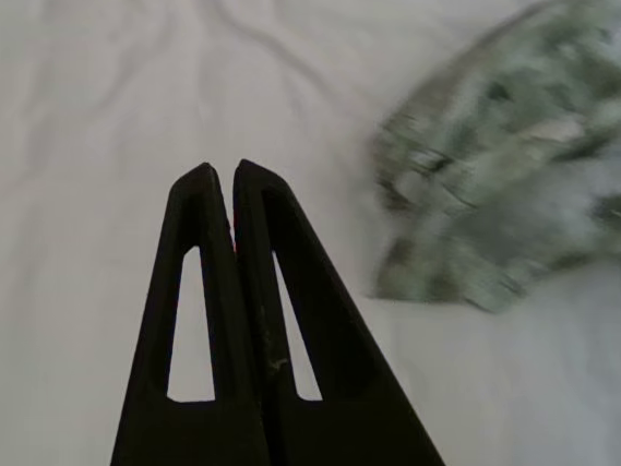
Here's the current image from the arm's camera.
> For this image, determine the depth of pixel (450, 181). Use cm.
roughly 43.8 cm
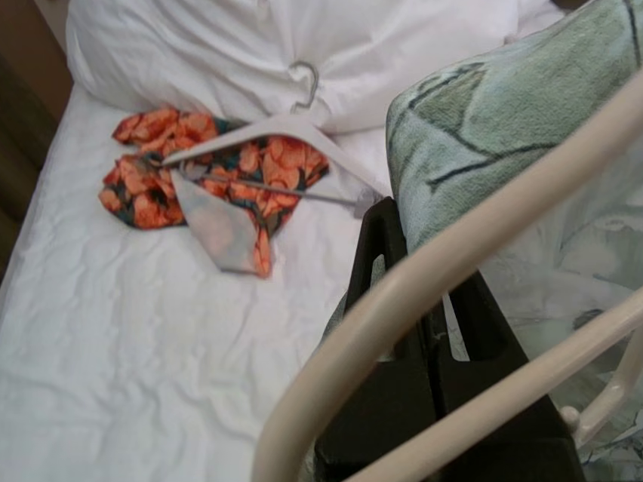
> For this image, determine the depth of pixel (136, 344). Use cm.
roughly 71.4 cm
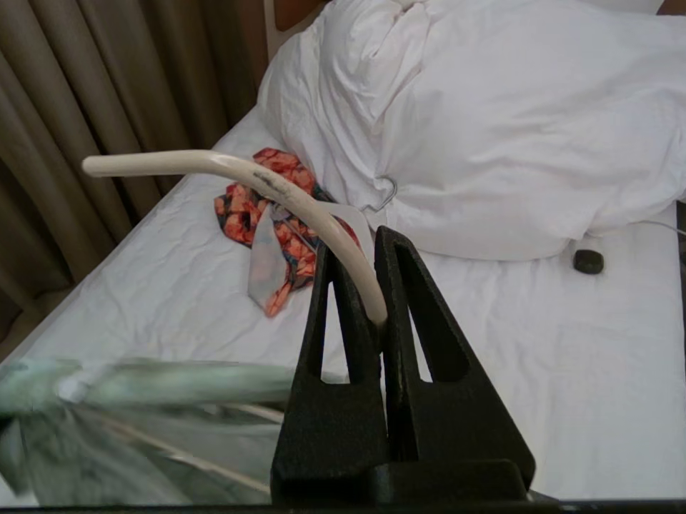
> For this image, determine the depth of pixel (630, 330). Use cm.
roughly 89.7 cm
